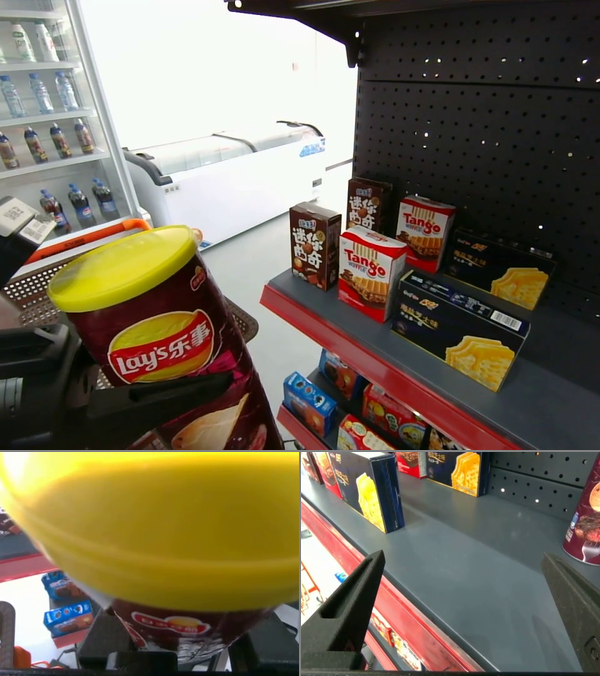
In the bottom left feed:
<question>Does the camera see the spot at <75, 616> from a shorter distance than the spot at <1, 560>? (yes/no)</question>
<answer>No</answer>
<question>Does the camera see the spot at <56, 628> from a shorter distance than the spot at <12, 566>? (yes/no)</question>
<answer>No</answer>
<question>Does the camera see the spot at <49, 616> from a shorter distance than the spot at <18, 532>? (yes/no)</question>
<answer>No</answer>
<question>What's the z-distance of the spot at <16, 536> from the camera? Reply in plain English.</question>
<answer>The z-distance from the camera to the spot at <16, 536> is 402 millimeters.</answer>
